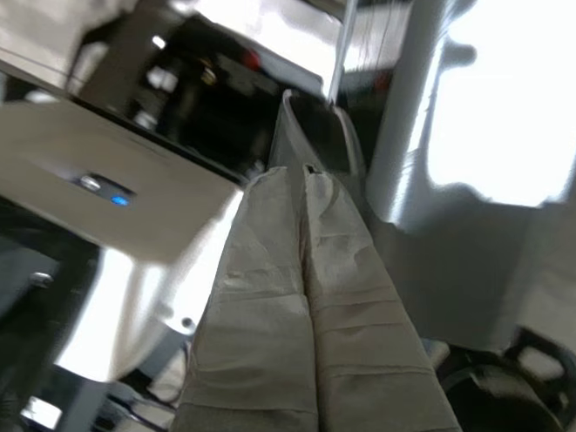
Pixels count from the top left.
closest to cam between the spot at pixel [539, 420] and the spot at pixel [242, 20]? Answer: The spot at pixel [539, 420]
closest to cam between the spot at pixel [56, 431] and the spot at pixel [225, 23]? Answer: The spot at pixel [56, 431]
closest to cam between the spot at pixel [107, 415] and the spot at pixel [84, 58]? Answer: The spot at pixel [107, 415]
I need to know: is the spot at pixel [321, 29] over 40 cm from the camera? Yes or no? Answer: Yes
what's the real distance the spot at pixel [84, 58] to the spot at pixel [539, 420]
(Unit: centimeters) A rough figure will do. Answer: 87 cm
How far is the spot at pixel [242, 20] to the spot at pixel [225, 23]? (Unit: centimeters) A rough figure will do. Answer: 3 cm
